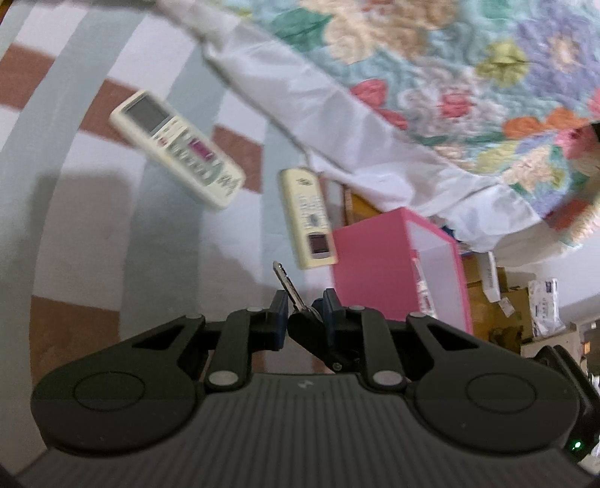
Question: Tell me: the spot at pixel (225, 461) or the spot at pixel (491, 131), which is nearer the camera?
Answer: spot at pixel (225, 461)

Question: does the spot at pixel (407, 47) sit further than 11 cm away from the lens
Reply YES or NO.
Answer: YES.

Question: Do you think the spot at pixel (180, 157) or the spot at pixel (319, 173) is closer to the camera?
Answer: spot at pixel (180, 157)

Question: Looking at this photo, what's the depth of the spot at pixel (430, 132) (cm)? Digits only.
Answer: 35.1

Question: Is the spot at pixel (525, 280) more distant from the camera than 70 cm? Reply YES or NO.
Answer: YES.

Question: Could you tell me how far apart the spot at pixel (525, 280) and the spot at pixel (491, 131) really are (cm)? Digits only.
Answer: 189.3

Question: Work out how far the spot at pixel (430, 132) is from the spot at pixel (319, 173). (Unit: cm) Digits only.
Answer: 17.3

